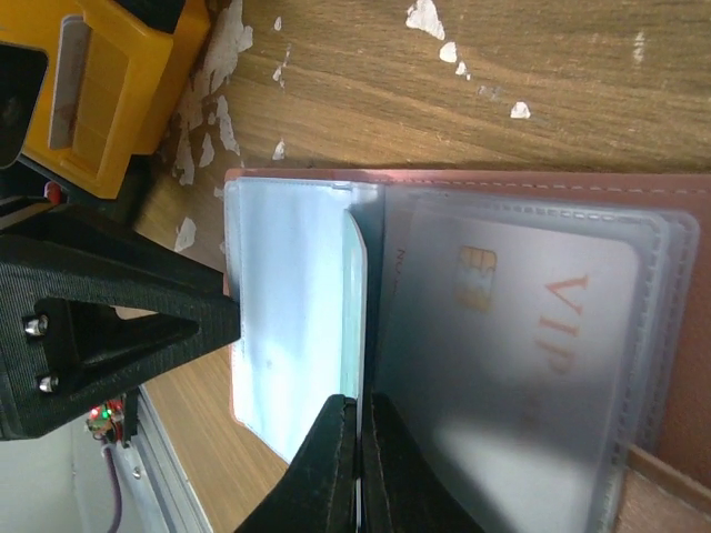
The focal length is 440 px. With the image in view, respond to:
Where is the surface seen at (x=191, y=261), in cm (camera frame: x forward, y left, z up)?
(17.2, 6.6, 0.3)

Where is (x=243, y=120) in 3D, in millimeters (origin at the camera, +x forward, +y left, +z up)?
(171, 45, 58)

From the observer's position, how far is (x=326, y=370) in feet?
0.402

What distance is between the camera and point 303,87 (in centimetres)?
13.8

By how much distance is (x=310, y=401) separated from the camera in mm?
132

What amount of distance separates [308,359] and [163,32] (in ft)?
0.405

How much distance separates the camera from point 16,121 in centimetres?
14.0

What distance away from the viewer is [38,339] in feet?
0.449

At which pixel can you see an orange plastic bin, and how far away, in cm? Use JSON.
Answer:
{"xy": [123, 89], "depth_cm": 17.2}

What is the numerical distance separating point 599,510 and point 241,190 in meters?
0.134

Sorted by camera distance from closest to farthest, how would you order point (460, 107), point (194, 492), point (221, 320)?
point (460, 107)
point (221, 320)
point (194, 492)

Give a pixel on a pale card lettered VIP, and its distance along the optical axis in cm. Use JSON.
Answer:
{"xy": [546, 333], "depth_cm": 7.4}

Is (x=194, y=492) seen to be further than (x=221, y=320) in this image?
Yes

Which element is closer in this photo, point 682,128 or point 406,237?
point 682,128

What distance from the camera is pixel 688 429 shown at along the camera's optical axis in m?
0.064

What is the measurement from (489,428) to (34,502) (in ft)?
3.318

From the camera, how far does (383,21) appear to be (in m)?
0.109

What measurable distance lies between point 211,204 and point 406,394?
141 mm

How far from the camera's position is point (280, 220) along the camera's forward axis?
0.437 feet
